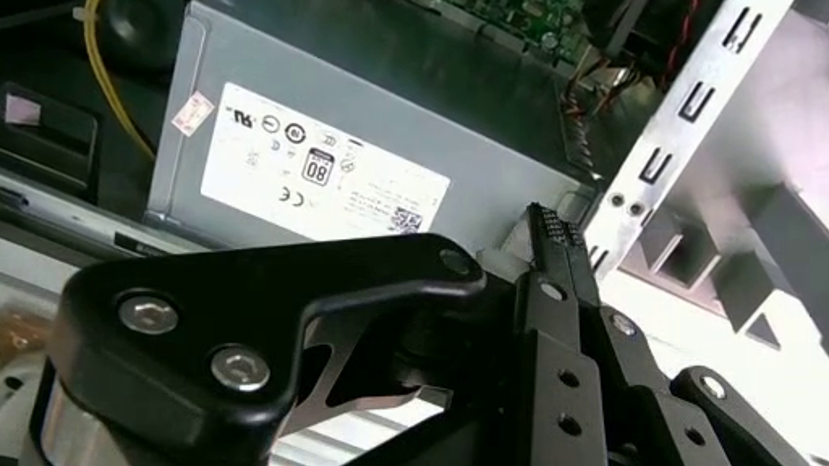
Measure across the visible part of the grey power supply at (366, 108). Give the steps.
True size: about 14.7 cm
Endpoints: (168, 106), (557, 111)
Size in pixels = sqrt((557 - 168)^2 + (111 - 106)^2) = 389 px
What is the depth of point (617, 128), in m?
0.271
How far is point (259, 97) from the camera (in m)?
0.205
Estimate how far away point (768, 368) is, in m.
0.453
